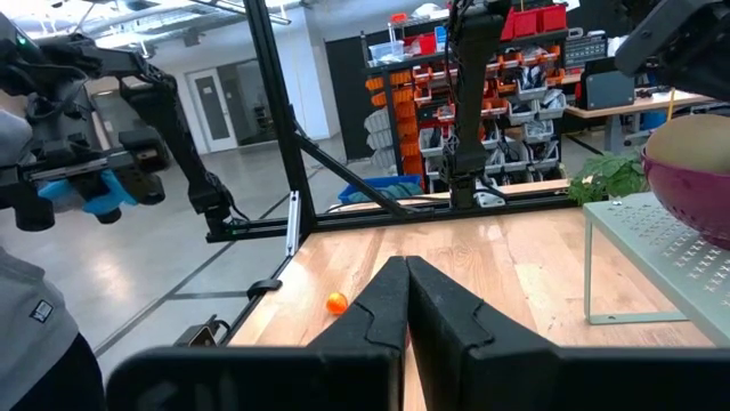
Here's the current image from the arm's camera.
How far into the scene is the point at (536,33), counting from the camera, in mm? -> The point at (536,33) sits about 2111 millimetres away.
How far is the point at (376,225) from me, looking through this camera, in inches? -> That's 33.3 inches.
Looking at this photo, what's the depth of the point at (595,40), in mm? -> I'd say 3479 millimetres.
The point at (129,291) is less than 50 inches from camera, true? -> no
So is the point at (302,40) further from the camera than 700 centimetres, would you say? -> no
